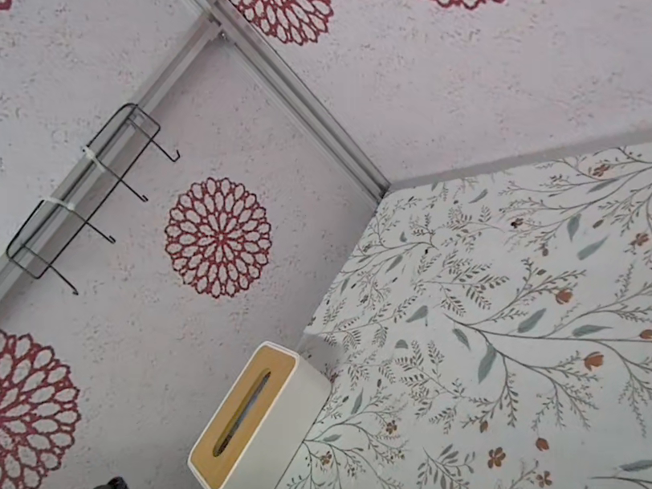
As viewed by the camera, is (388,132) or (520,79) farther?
(388,132)

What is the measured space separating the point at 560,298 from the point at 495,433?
0.428 feet

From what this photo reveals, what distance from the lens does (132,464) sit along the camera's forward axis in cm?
73.5

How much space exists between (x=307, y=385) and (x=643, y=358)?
352mm

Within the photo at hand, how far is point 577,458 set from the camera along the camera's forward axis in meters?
0.389

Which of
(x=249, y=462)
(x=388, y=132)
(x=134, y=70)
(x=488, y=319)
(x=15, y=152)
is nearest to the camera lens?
(x=488, y=319)

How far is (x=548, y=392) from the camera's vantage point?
0.442 meters

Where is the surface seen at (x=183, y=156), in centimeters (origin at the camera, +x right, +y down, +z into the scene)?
(-21.0, -11.9, 78.6)

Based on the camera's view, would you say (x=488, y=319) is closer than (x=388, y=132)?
Yes

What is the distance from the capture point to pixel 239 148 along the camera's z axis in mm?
835

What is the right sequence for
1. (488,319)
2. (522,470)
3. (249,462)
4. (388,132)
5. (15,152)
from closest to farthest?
(522,470), (488,319), (249,462), (15,152), (388,132)

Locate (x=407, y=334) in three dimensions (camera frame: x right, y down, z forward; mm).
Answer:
(92, 97, 616)

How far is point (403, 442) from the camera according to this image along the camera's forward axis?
517 millimetres

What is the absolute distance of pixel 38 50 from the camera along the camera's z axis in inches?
27.15

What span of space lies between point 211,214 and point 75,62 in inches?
10.34

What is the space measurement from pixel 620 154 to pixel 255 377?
0.473 metres

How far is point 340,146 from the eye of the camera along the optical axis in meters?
0.906

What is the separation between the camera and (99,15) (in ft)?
2.398

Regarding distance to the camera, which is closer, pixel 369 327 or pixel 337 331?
pixel 369 327

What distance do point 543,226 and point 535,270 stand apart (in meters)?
0.058

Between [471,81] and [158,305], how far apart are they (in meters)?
0.502

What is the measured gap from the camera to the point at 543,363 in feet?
1.518

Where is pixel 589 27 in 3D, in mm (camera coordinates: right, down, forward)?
(251, -192, 535)
